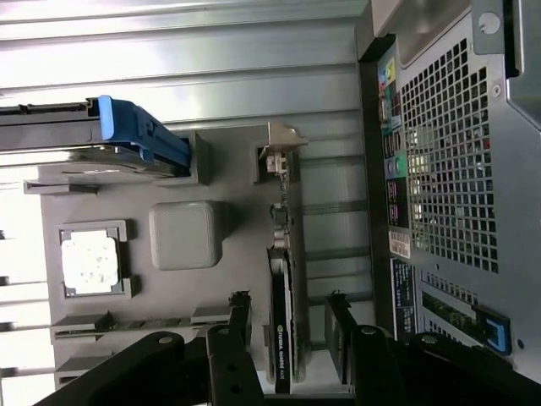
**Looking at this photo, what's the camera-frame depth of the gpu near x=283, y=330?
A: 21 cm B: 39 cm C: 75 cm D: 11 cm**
A

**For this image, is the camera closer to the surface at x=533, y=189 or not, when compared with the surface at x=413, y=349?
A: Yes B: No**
B

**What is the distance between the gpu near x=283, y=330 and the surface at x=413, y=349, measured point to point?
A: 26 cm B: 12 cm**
B

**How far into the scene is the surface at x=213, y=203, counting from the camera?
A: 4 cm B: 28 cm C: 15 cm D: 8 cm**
C

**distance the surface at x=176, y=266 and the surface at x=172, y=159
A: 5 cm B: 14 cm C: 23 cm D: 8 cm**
D

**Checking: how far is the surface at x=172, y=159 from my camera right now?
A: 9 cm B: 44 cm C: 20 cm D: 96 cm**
C

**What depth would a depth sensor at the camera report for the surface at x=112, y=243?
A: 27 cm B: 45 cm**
A

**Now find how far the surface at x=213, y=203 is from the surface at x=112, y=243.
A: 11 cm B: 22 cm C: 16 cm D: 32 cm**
C

